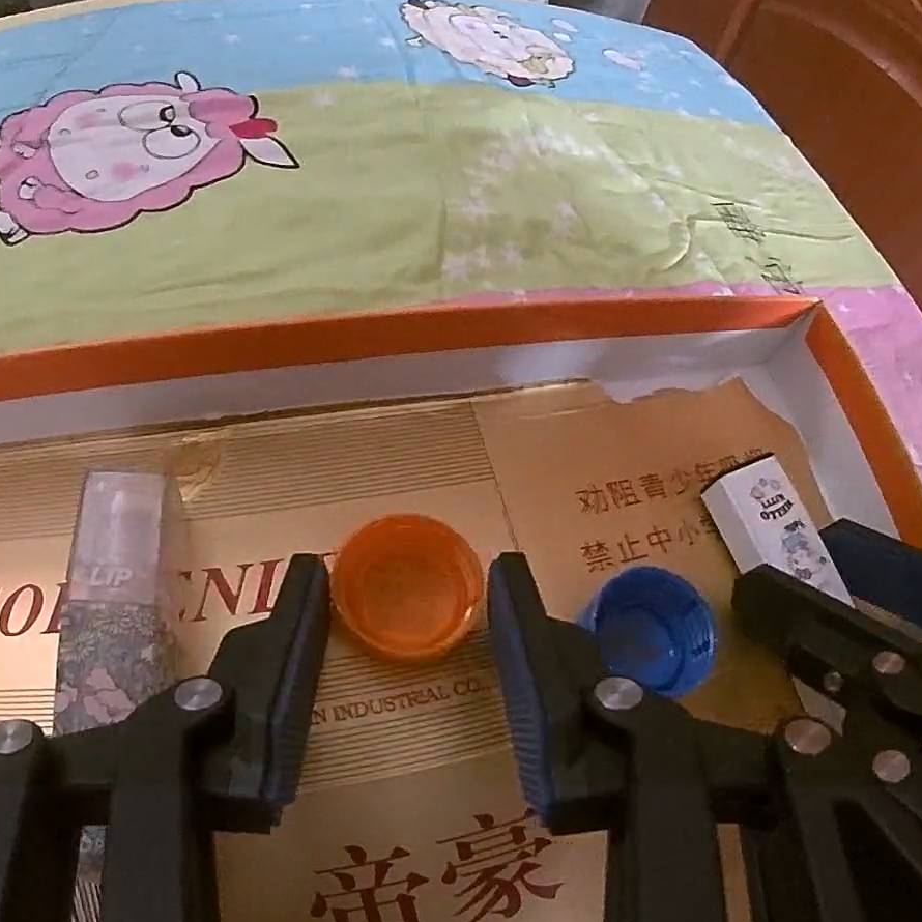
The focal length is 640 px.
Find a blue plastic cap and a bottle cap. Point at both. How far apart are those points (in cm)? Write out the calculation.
Blue plastic cap: pixel (653, 622), depth ~ 12.8 cm
Bottle cap: pixel (405, 583), depth ~ 12.3 cm
Offset in the image plane ~ 5.6 cm
Depth offset = 12.8 - 12.3 = 0.5 cm
Straight-line distance = sqrt(offset in the image plane**2 + depth offset**2) = sqrt(5.6**2 + 0.5**2) = 5.6 cm
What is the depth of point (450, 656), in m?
0.12
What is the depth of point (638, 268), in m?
0.21
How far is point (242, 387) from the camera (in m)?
0.14
